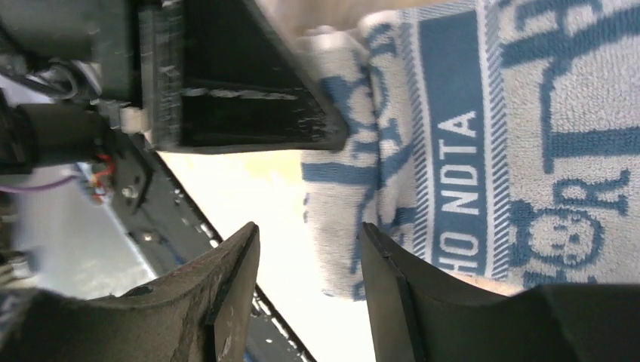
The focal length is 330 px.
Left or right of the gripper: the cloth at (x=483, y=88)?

right

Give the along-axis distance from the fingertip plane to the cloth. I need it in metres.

about 0.039 m

